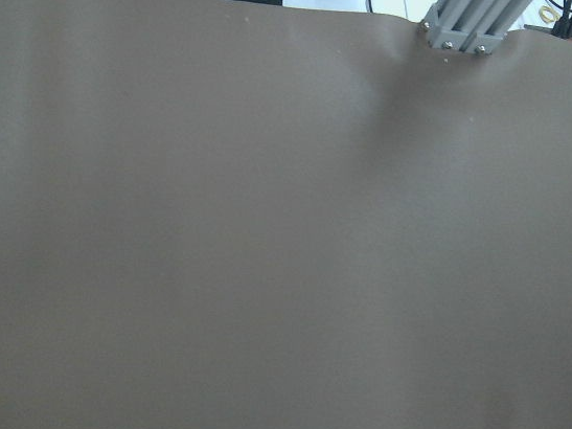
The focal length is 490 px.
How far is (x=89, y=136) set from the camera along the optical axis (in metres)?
0.362

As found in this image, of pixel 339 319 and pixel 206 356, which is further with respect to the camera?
pixel 339 319

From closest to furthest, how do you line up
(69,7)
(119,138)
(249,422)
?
(249,422) → (119,138) → (69,7)

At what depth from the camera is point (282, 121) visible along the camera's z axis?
15.49 inches

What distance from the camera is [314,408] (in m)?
0.321

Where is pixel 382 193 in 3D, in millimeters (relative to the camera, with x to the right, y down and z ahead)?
(77, -17, 385)

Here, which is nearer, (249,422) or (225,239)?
(249,422)

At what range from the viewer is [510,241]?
389 millimetres

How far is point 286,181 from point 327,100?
0.276 feet

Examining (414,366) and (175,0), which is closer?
(414,366)

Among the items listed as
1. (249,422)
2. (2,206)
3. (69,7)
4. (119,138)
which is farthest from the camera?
(69,7)

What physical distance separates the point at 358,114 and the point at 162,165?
16.5 centimetres

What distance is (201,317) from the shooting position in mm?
330

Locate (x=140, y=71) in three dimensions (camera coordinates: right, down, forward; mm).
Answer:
(-114, -112, 388)

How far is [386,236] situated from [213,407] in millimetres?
174

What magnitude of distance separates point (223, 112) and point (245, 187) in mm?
66

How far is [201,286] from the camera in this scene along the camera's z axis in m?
0.337

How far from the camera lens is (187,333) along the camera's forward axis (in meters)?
0.325

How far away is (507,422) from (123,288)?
0.283m

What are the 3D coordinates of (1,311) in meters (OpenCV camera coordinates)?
(-0.180, 0.061, 0.312)

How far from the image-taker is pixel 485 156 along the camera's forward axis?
0.414 m

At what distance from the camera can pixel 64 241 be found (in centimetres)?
33.3

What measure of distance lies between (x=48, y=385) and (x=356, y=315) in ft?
0.669
